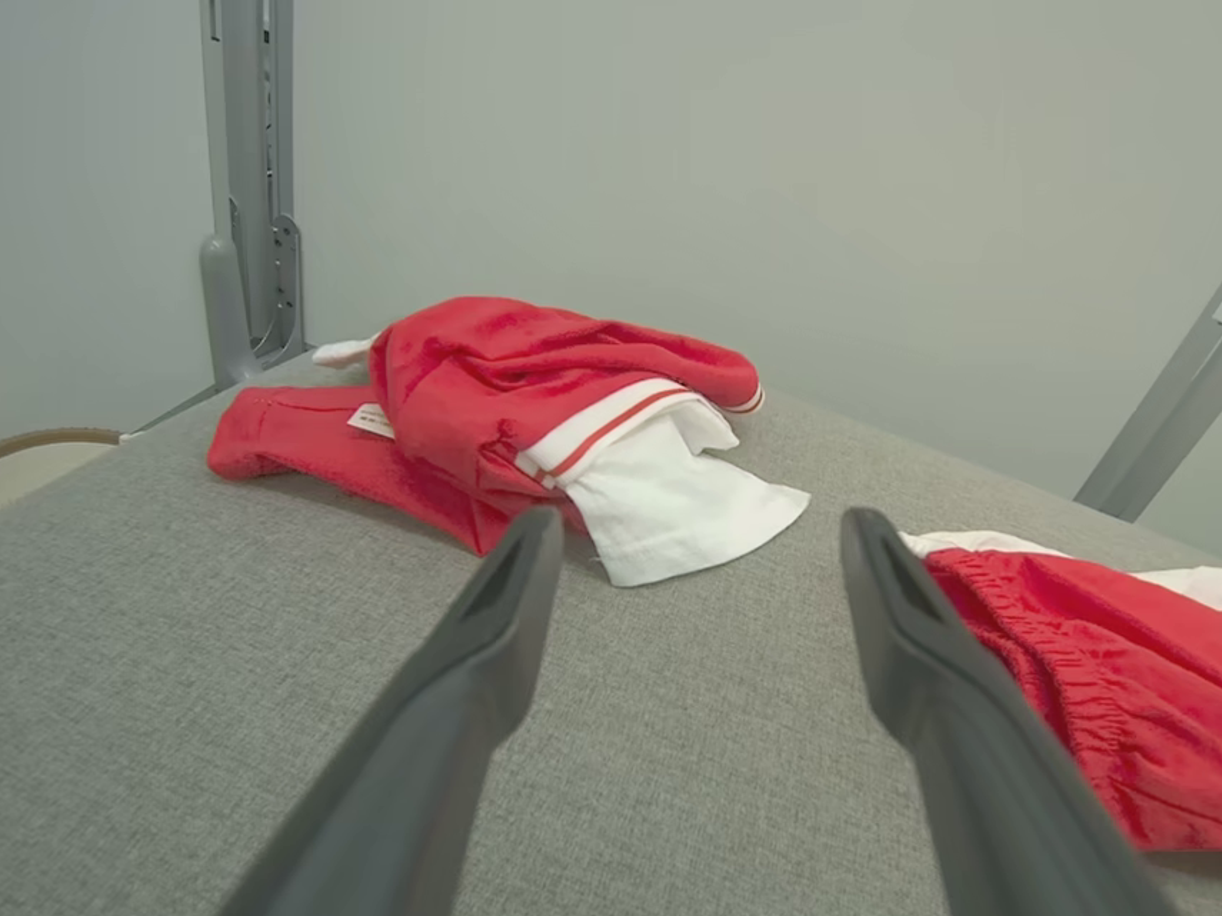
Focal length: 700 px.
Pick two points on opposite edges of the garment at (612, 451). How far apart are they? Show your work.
Real size ≈ 22.5 cm
Edges: (336, 387), (806, 496)
Apparent size = √((806 - 336)² + (496 - 387)²) = 482 px
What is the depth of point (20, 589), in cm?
22.0
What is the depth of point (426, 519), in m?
0.266
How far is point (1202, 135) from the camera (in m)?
0.586
